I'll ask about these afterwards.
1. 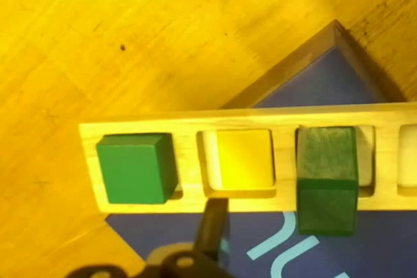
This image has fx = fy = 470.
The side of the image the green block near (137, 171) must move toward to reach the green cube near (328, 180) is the right.
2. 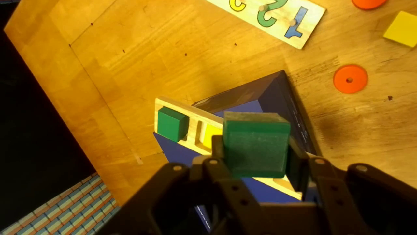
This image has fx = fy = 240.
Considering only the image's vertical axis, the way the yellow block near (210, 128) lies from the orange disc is down.
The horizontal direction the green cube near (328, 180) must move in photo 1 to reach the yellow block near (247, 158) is left.
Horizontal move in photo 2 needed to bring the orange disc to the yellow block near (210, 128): left.
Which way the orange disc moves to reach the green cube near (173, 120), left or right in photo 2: left.
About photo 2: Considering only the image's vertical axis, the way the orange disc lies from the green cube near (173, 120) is up.
